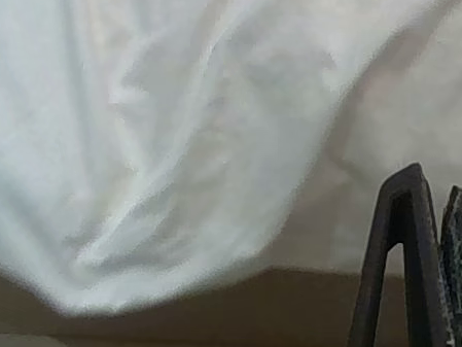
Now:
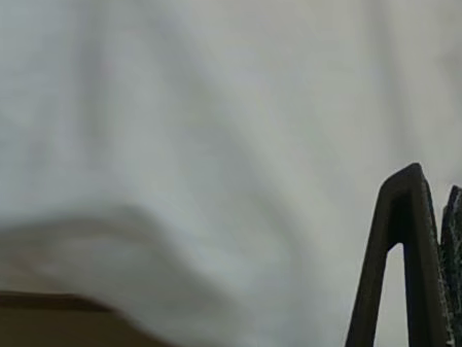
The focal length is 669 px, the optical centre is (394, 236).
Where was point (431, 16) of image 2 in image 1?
out of view
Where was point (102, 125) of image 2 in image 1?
out of view
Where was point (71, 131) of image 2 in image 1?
out of view
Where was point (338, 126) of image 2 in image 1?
[15, 30]
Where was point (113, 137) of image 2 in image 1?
out of view
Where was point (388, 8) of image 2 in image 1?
out of view
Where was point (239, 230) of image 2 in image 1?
out of view
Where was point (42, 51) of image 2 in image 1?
out of view
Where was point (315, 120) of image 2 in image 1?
out of view
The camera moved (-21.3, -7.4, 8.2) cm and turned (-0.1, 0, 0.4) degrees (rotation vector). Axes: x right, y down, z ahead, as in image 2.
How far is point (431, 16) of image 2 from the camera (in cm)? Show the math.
In image 1: out of view, so can't triangulate
Depth by eye ≈ 36.9 cm
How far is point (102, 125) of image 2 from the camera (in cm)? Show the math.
In image 1: out of view, so can't triangulate
Depth by eye ≈ 33.3 cm
